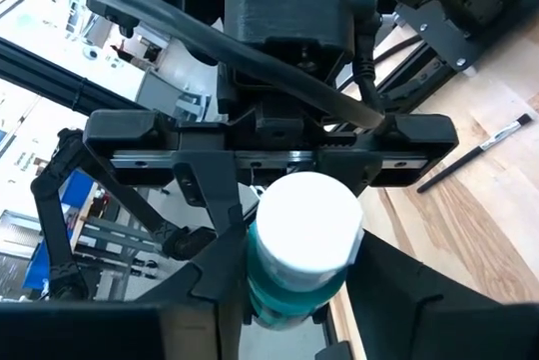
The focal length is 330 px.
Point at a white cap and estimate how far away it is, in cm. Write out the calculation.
Position in the image: (306, 232)
Edges: (309, 172), (309, 290)
Apparent size = 290 - 172 = 118 px
Actual size ~ 3.1 cm
Depth = focal length * actual size / apparent size = 330 * 3.1 / 118 = 8.7 cm
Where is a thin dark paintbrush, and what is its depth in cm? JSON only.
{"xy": [474, 150], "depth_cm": 36.0}
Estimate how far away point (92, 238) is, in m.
3.053
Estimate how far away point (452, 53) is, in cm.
40.3
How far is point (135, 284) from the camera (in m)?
3.179
